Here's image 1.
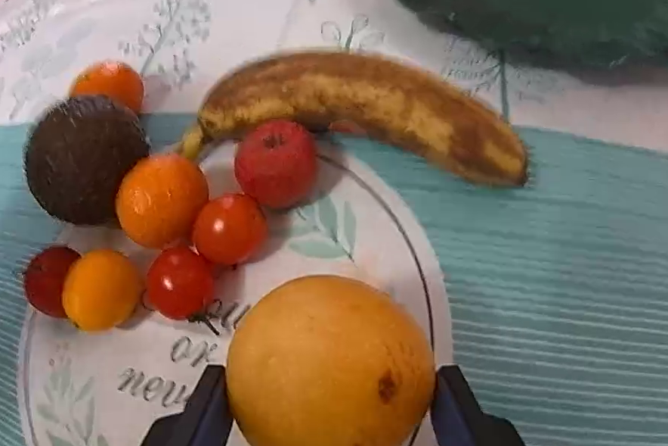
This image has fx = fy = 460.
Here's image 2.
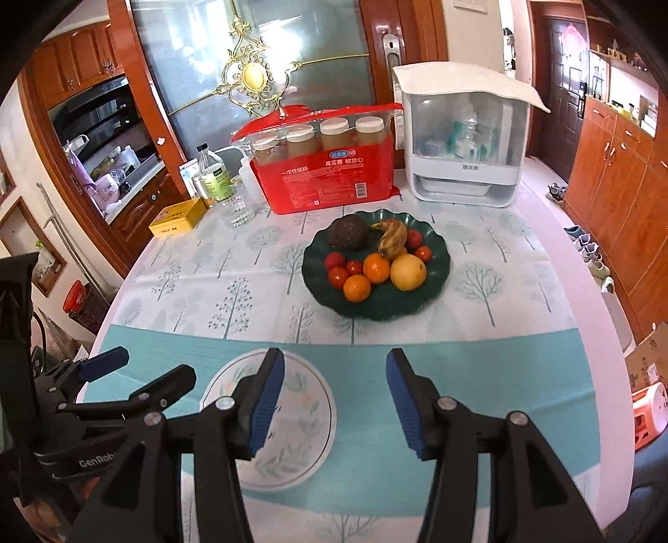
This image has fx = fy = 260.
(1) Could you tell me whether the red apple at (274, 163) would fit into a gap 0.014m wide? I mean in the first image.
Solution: No.
